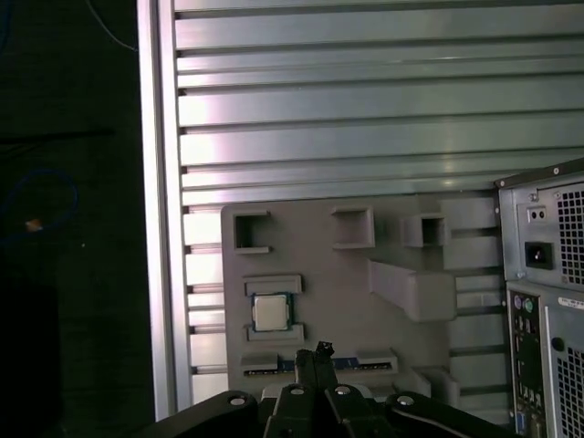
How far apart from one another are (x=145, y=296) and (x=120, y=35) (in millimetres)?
896

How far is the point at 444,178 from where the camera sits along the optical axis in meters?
0.368

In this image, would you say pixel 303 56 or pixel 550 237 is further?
pixel 303 56

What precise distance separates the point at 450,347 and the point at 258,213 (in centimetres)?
23.6

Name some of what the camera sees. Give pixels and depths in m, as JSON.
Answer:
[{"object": "tray", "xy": [338, 274], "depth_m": 0.356}, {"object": "cpu", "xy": [273, 311], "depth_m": 0.340}]

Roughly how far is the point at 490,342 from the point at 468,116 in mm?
233

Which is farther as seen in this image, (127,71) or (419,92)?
(127,71)

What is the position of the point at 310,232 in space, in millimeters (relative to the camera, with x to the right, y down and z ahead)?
(20, 8, 357)

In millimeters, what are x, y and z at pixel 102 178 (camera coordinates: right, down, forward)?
(-634, -154, 1212)

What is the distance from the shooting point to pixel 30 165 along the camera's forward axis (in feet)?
3.971

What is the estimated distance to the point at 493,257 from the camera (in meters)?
0.366

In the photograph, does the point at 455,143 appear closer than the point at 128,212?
Yes

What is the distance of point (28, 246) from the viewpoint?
1200 millimetres

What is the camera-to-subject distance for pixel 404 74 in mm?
370

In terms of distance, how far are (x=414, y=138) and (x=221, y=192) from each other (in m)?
0.204

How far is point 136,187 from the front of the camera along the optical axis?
1210 mm

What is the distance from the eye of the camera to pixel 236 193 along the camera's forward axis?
0.364 m

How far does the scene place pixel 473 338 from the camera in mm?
364
